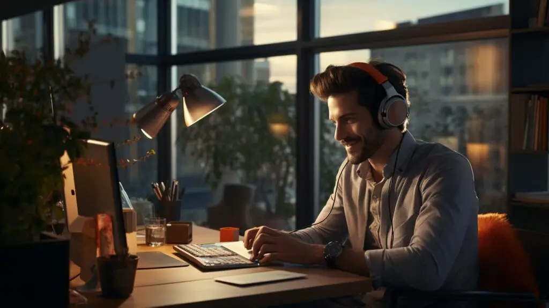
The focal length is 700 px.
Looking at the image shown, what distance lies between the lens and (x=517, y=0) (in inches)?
131

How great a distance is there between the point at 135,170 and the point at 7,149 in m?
4.62

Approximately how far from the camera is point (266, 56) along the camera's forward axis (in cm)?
500

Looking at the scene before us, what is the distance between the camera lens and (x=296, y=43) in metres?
4.65

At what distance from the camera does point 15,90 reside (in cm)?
143

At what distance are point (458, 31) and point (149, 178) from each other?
3.29 meters

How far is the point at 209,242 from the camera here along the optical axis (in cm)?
265

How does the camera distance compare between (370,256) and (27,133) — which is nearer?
(27,133)

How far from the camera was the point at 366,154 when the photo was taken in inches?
92.4

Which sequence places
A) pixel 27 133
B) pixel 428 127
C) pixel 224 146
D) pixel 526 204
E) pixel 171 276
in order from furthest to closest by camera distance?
1. pixel 224 146
2. pixel 428 127
3. pixel 526 204
4. pixel 171 276
5. pixel 27 133

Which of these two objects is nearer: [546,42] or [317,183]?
[546,42]

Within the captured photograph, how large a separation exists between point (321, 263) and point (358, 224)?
455mm

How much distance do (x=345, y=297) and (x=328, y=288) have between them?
481mm

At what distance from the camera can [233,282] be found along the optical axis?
1848mm

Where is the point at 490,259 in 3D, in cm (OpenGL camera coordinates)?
(68, -33, -221)

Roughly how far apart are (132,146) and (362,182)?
3.70m

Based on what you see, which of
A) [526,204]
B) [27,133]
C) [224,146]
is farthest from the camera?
[224,146]

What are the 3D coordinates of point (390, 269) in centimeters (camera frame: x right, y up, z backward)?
(33, -33, -199)

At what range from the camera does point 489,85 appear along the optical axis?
373cm

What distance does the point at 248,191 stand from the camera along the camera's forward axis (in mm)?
5277

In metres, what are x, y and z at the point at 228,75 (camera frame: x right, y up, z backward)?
(-0.35, 0.61, -5.45)

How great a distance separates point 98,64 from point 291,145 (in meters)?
1.79
